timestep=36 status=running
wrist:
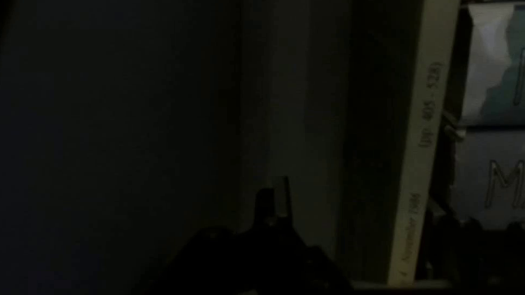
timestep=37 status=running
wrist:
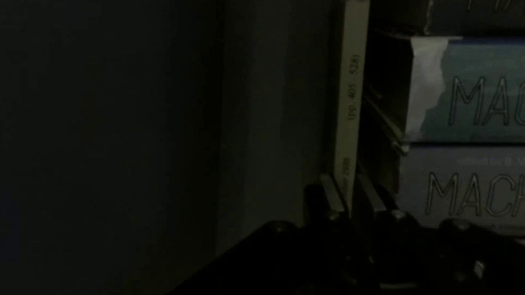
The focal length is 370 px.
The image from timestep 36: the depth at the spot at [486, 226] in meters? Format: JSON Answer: {"value_m": 0.14}
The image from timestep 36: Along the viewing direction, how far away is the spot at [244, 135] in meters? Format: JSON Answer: {"value_m": 0.31}
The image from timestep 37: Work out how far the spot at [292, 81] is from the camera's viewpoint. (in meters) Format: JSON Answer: {"value_m": 0.31}
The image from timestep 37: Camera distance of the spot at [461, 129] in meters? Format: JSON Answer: {"value_m": 0.15}
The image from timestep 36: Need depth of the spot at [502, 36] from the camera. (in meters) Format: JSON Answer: {"value_m": 0.12}
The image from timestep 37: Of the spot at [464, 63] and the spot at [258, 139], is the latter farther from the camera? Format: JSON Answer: {"value": true}
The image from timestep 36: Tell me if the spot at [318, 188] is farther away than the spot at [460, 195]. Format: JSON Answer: {"value": true}
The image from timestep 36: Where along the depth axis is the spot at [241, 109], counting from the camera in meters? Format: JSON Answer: {"value_m": 0.31}
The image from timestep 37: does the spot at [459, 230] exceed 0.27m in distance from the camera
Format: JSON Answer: {"value": false}
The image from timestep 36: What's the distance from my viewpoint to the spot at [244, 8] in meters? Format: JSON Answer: {"value_m": 0.29}
